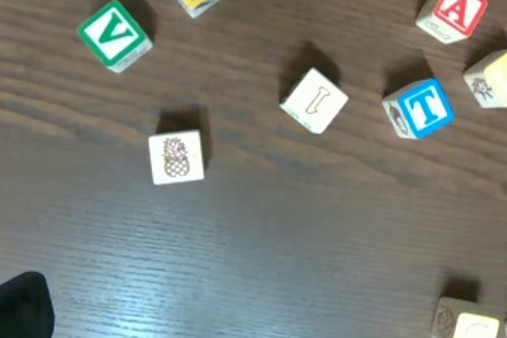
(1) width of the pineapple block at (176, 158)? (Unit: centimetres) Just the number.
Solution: 3.1
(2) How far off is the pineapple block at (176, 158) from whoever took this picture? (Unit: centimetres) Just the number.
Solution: 29.4
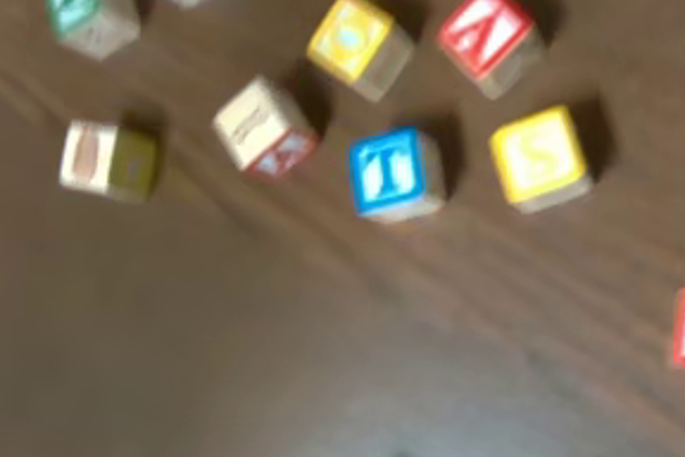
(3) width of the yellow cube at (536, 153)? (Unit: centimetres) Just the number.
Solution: 3.2
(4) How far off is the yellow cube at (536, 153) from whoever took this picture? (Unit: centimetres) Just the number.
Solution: 30.4
